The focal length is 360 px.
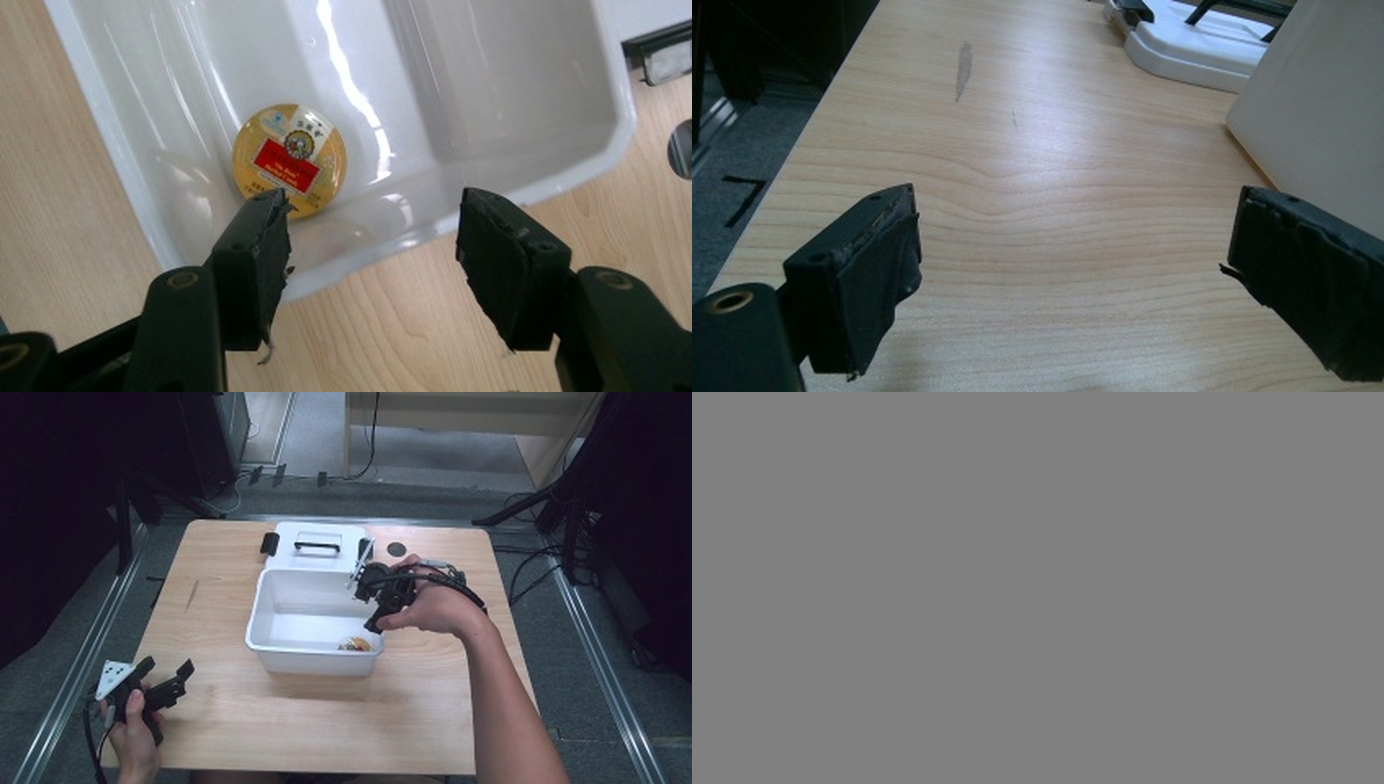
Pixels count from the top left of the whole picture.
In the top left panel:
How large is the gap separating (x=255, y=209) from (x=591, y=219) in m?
0.283

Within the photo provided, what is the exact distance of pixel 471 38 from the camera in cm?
25.1

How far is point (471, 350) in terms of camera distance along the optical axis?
26.8 cm

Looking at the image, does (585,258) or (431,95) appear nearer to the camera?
(431,95)

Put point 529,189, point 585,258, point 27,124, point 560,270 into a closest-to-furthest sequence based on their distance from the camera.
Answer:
point 560,270, point 529,189, point 27,124, point 585,258

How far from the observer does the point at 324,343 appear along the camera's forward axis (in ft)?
0.828

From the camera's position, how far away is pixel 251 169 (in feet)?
0.692

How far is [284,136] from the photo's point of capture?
0.690 feet

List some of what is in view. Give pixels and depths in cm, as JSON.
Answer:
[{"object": "round tin", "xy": [291, 157], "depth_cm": 21.2}]

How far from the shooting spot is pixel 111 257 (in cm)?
23.1

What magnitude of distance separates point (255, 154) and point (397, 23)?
13.4cm

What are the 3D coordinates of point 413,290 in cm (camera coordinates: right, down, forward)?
(5.0, 6.9, 25.8)

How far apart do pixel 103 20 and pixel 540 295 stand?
273 mm

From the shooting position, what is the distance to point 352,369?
25.6cm

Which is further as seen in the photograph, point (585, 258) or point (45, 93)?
point (585, 258)

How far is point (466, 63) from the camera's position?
252mm

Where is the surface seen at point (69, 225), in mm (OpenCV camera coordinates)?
(-177, 20, 226)

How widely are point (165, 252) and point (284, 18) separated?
181 mm
